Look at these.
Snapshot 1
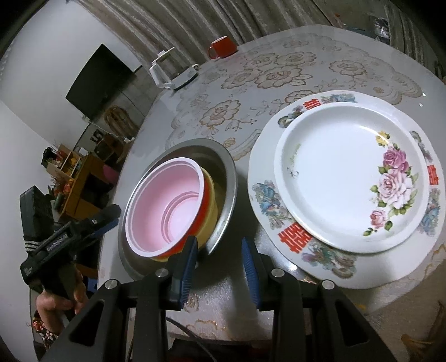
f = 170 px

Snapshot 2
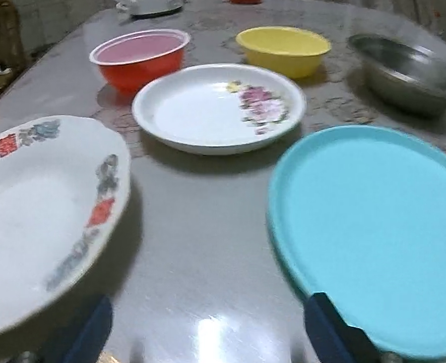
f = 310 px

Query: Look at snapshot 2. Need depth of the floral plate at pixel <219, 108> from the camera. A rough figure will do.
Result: 29 cm.
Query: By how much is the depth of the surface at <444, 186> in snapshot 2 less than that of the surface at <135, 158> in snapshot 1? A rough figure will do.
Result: 22 cm.
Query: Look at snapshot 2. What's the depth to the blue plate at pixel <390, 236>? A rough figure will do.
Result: 18 cm.
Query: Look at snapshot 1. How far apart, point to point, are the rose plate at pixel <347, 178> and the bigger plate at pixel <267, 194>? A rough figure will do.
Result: 8 cm.
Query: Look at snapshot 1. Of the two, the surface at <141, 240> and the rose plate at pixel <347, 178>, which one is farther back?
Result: The surface at <141, 240>.
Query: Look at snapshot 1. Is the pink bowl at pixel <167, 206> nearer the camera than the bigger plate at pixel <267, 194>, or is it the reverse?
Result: The bigger plate.
